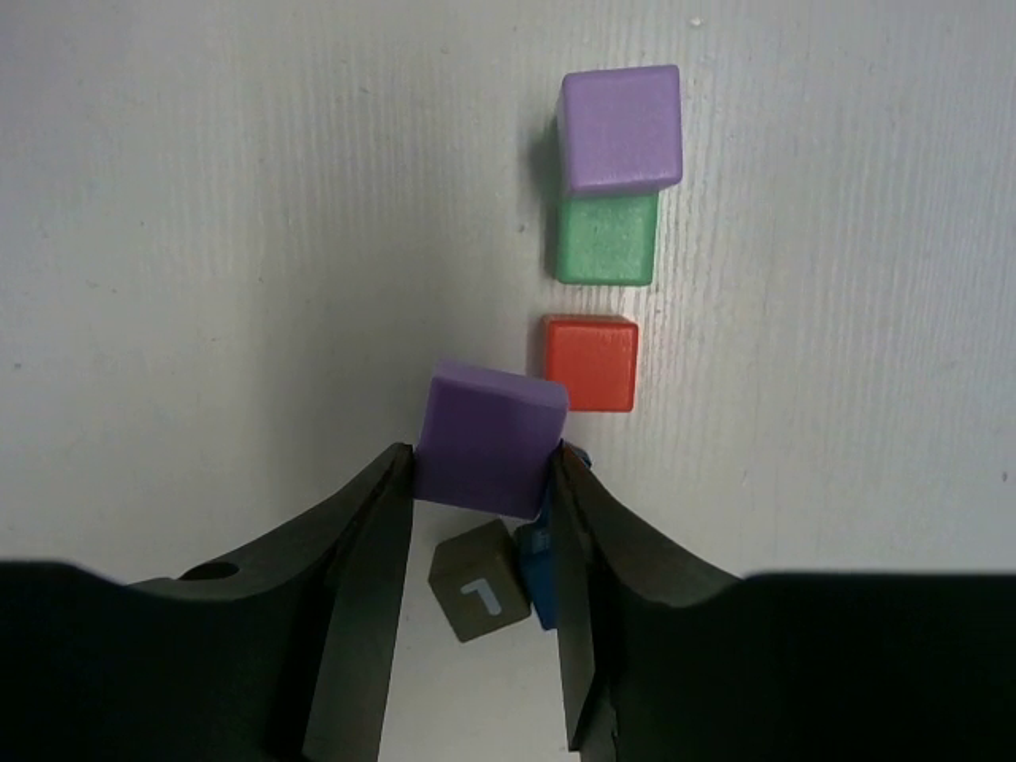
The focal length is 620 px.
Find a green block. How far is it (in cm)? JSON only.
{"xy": [608, 234], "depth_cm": 19.5}
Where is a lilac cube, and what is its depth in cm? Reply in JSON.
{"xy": [619, 115], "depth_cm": 15.9}
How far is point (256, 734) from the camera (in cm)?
6.2
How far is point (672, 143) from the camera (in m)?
0.16
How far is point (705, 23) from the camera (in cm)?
20.9
